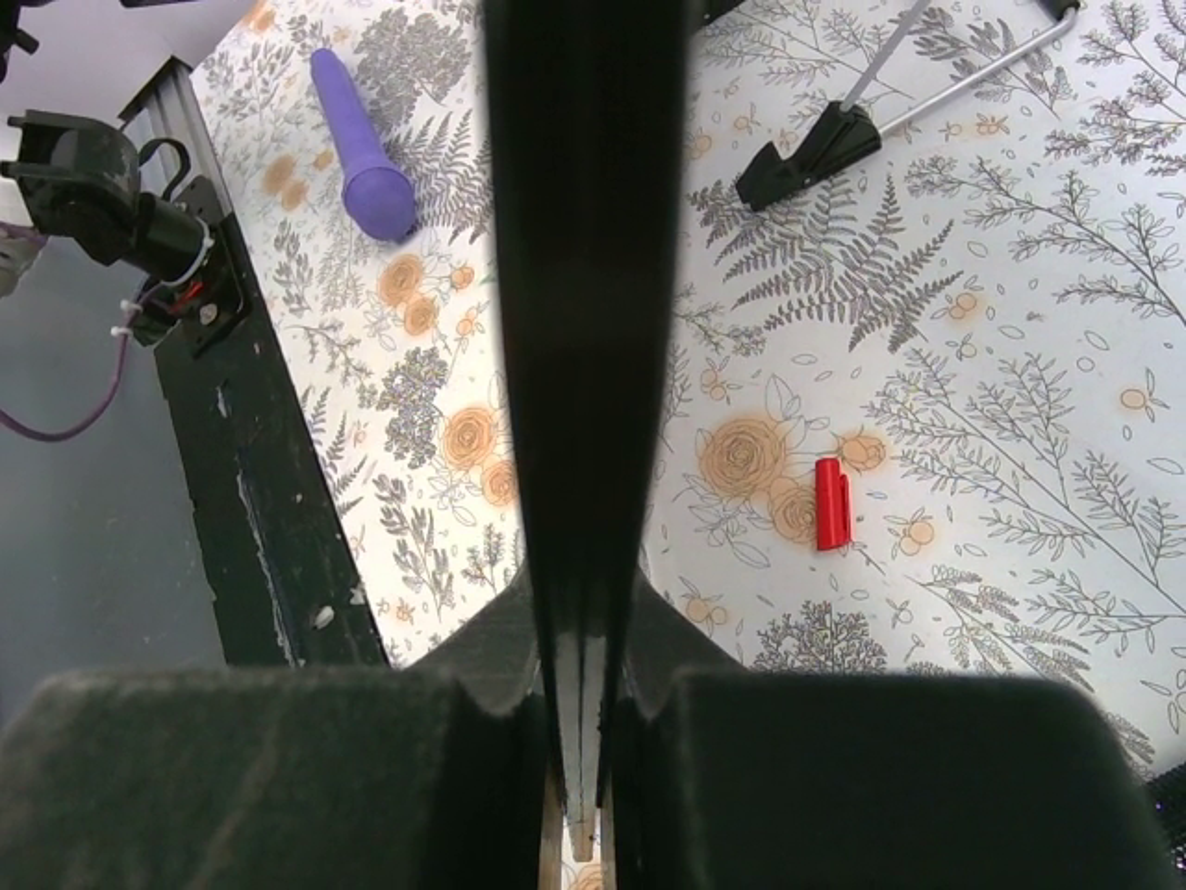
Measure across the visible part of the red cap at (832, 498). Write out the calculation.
Actual size: about 4.0 cm
Edge pixels: (831, 458), (835, 547)
Size in the image = sqrt((835 - 831)^2 + (547 - 458)^2) = 89 px
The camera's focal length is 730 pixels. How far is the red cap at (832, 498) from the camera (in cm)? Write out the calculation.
Distance = focal length * actual size / size in the image = 730 * 4.0 / 89 = 32.8 cm
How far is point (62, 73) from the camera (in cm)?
75.6
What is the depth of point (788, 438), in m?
0.352
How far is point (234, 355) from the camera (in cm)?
58.4
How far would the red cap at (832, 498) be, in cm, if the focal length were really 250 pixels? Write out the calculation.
Distance = focal length * actual size / size in the image = 250 * 4.0 / 89 = 11.2 cm
